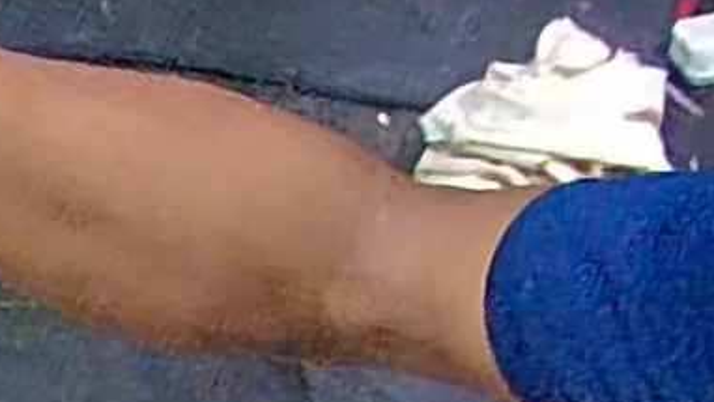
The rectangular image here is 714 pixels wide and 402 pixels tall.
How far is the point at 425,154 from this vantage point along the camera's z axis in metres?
1.138

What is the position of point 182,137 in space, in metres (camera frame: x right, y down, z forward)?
(-0.054, -0.020, 0.379)

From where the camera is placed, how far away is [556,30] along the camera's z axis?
1.203 meters

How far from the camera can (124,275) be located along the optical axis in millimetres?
380

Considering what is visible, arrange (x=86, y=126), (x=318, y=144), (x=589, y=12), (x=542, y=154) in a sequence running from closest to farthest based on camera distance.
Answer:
1. (x=86, y=126)
2. (x=318, y=144)
3. (x=542, y=154)
4. (x=589, y=12)

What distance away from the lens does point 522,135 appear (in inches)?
43.99

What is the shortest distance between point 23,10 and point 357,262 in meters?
1.219

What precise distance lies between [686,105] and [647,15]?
24.1 centimetres

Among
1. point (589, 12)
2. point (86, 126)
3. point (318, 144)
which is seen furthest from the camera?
point (589, 12)

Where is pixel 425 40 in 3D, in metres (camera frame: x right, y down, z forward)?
(0.078, -0.184, 1.412)

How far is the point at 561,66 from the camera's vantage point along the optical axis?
3.816 ft

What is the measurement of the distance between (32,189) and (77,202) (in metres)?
0.014

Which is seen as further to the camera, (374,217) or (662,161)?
(662,161)

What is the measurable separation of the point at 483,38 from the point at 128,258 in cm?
107.9

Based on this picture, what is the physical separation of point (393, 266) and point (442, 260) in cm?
1.7

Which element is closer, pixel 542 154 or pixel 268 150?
pixel 268 150

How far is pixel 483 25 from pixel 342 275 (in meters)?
1.026

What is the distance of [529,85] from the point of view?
1146 mm

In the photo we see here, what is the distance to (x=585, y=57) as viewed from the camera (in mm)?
1163

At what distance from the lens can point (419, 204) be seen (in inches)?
16.24

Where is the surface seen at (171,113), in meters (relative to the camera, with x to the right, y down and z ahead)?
(-0.058, -0.027, 0.380)

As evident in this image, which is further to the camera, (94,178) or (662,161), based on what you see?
(662,161)

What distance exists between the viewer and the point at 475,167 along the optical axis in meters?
1.132
